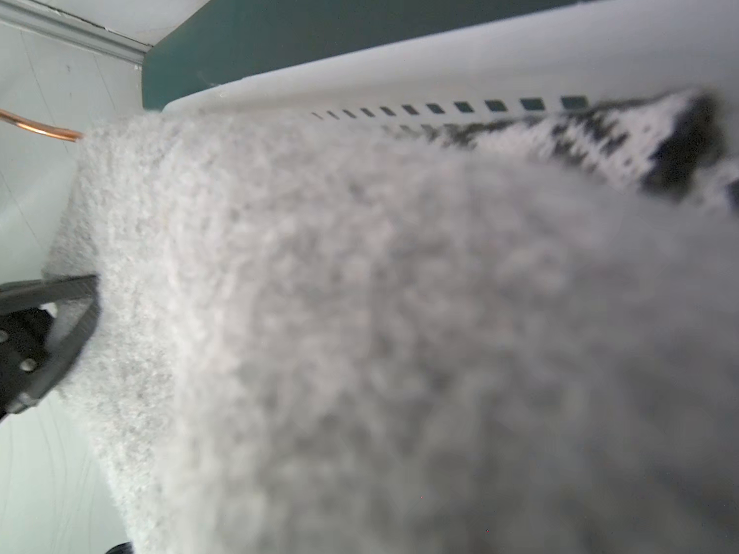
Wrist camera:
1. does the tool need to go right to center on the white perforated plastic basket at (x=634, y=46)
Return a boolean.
true
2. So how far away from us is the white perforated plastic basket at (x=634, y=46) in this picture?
~7.7 cm
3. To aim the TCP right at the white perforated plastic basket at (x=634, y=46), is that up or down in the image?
up
